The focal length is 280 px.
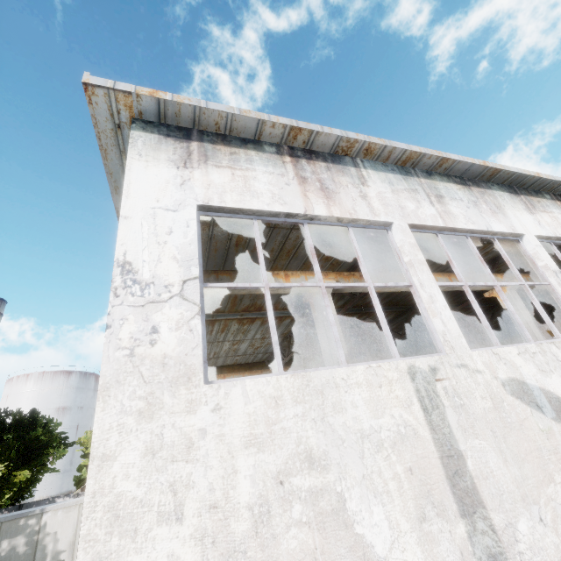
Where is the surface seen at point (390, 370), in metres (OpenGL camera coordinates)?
(1.50, -1.22, -3.81)

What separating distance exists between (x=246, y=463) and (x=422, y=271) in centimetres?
419

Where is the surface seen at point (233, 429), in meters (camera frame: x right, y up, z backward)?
(-0.48, -1.53, -2.89)

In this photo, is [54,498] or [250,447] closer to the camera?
[250,447]

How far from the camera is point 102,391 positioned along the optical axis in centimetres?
272

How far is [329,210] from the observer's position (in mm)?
5129

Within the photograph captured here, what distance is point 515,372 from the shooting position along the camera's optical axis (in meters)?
4.50

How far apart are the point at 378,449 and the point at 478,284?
13.6 ft

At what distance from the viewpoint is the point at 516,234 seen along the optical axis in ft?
22.7

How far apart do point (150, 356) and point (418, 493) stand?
3.32 meters

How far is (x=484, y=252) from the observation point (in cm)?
1200

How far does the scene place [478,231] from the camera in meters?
6.49

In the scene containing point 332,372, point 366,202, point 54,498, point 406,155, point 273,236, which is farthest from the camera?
point 54,498

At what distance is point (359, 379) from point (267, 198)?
3.17 meters

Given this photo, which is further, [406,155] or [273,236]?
[273,236]

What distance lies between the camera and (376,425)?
3367 millimetres

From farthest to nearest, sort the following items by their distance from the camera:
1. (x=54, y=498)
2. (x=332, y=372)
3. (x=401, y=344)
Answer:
(x=401, y=344) > (x=54, y=498) > (x=332, y=372)

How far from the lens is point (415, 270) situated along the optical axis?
16.6ft

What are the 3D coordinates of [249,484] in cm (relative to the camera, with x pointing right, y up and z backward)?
(-30, -196, -270)

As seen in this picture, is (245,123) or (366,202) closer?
(245,123)

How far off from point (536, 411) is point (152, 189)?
6623 mm

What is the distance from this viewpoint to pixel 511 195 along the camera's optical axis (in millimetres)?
7871

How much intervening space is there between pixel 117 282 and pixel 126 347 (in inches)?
31.7
